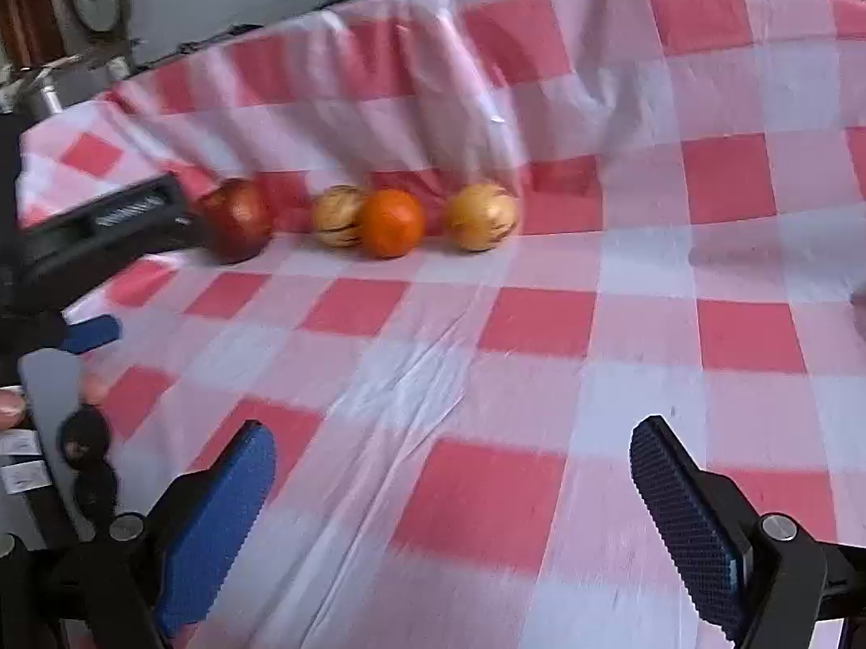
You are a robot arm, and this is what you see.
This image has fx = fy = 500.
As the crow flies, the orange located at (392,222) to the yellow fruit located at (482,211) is 5.7cm.
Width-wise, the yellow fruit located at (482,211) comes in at 4.6cm.
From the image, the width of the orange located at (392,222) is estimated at 4.2cm.
